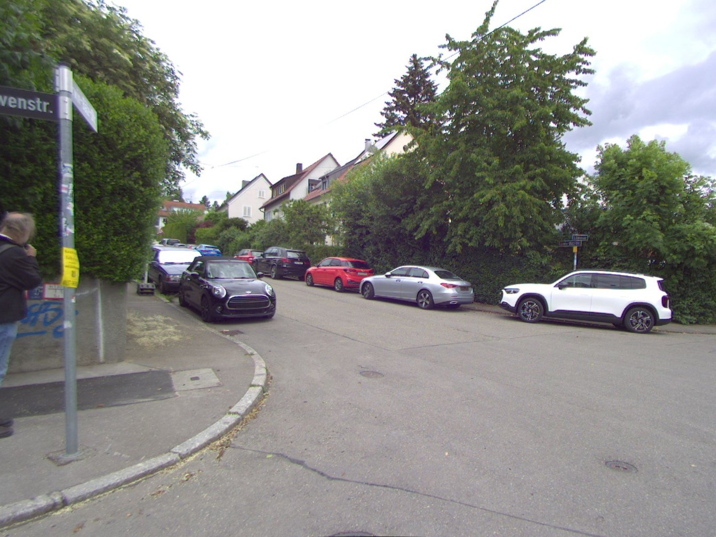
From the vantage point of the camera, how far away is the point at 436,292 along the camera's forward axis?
14.7 metres

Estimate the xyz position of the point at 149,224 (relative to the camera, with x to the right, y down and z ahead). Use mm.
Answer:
(-3576, -719, 7717)

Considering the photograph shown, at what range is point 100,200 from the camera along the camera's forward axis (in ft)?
19.4

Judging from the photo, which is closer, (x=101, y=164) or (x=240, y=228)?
(x=101, y=164)

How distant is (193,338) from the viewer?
25.4ft

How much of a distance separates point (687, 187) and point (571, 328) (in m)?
8.39

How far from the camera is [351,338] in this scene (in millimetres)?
8789

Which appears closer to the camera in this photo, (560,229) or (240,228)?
(560,229)

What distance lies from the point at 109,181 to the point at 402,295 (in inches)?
442

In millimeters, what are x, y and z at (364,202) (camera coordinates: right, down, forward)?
(395, -3590, 25038)

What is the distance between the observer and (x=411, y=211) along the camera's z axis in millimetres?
21604

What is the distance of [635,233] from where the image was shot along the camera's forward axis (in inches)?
574

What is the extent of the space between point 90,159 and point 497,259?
14.8 m

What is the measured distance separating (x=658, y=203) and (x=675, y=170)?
112cm

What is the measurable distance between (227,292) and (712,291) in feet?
54.2

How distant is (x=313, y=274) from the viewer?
2080 cm

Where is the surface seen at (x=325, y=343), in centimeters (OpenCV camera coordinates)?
(-61, 134, 818)

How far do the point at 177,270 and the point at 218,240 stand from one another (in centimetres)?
3191

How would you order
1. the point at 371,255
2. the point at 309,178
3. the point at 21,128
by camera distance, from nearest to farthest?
the point at 21,128, the point at 371,255, the point at 309,178

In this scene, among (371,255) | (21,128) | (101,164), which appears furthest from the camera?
(371,255)

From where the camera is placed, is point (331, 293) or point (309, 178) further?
point (309, 178)

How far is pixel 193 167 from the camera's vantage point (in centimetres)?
933

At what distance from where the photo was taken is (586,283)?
12556mm
